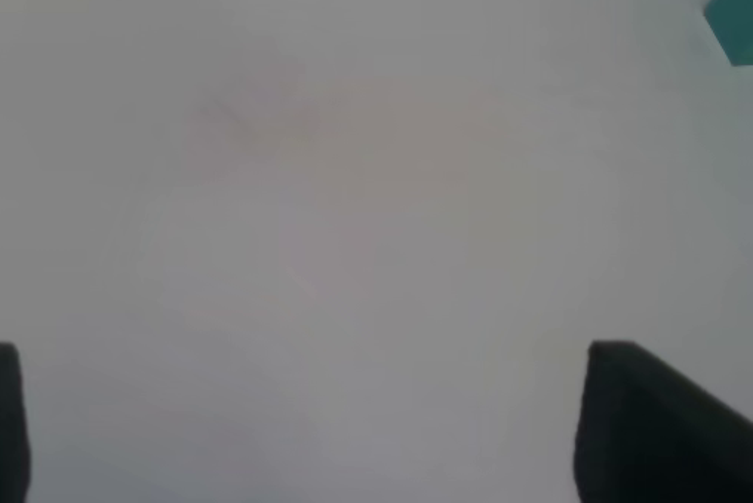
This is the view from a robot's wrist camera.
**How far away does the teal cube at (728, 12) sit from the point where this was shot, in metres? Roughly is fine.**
0.47 metres.

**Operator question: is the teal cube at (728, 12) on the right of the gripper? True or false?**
True.

